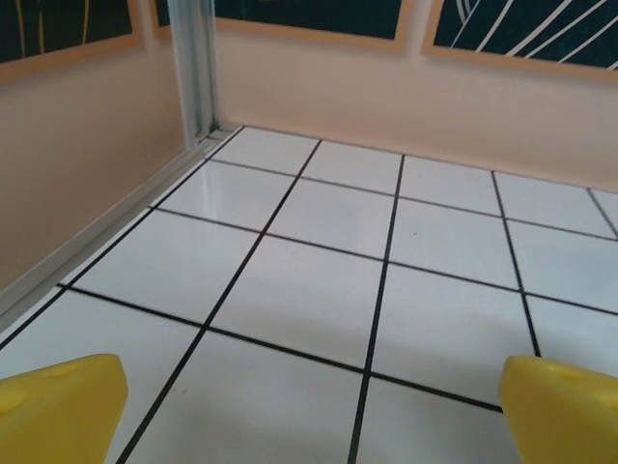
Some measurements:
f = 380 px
Of point <182, 217> and the corner post near <195, 68>, the one sitting further away is the corner post near <195, 68>.
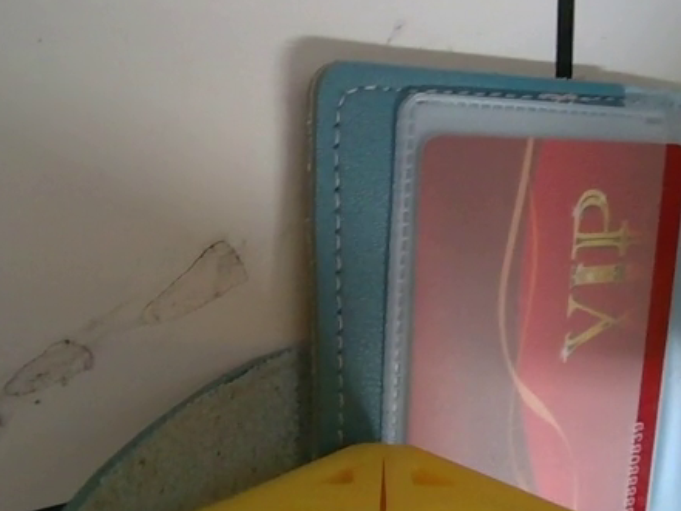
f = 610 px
Of the red credit card near <548, 324> and point <81, 260>, the one sitting further away is the red credit card near <548, 324>.
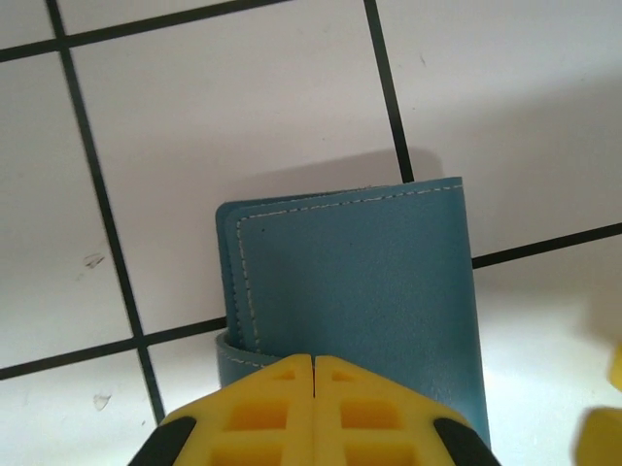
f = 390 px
Of point <516, 303> and the card holder near <361, 282>, the one sitting further away is point <516, 303>.
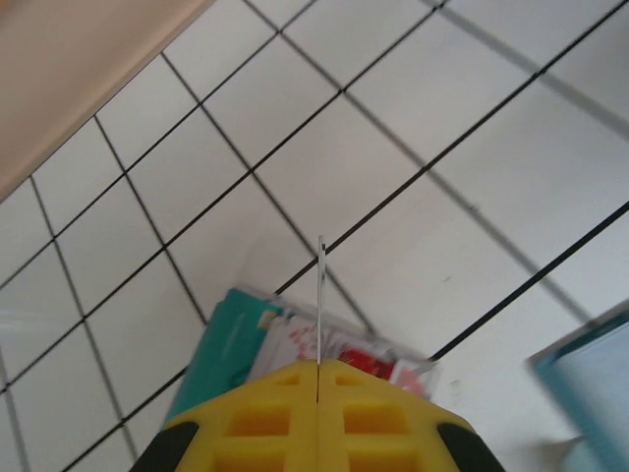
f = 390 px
Of point <301, 230> and point <502, 365>, the one sitting further away is point <301, 230>.
